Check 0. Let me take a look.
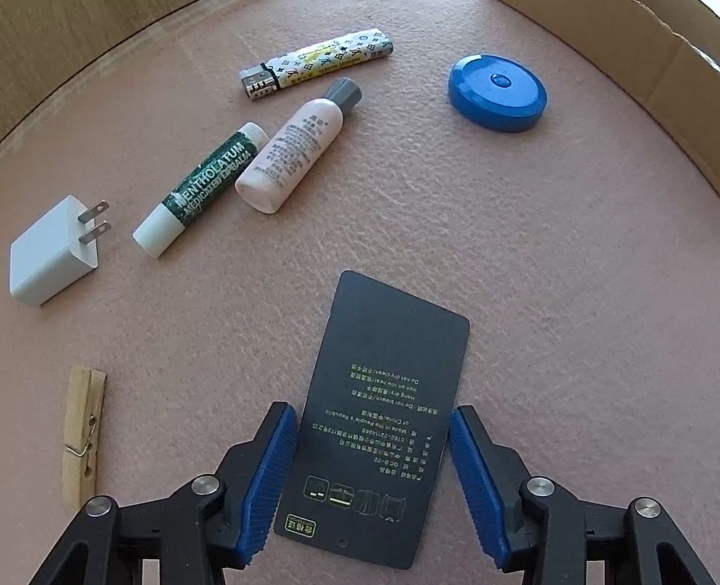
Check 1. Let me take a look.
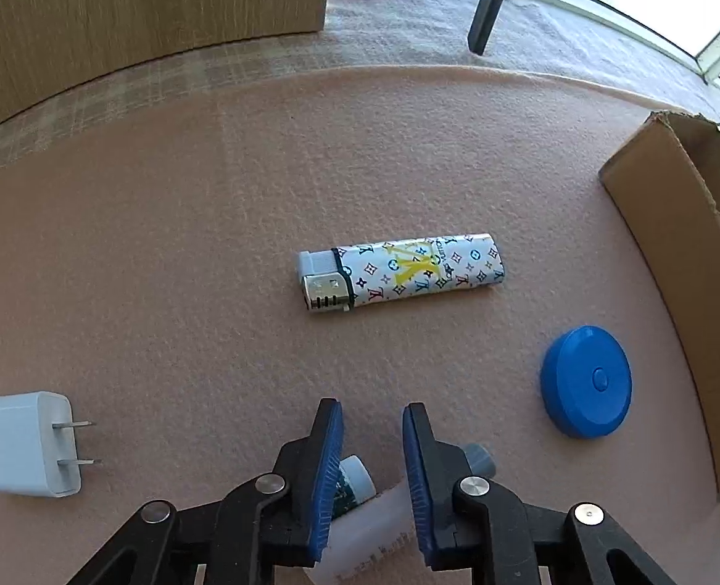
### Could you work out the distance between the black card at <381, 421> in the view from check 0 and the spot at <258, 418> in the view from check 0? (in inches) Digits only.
1.7

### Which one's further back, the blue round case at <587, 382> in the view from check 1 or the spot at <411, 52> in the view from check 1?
spot at <411, 52> in the view from check 1

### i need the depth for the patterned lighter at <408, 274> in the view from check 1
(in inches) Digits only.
5.4

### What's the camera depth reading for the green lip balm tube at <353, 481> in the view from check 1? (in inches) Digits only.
4.2

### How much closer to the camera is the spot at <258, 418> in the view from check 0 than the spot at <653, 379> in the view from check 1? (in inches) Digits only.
1.3

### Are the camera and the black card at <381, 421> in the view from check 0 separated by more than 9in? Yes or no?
No

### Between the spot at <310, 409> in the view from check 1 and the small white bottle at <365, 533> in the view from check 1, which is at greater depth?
spot at <310, 409> in the view from check 1

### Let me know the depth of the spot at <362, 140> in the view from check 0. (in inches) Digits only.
6.3

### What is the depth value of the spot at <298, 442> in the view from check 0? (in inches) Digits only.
4.7

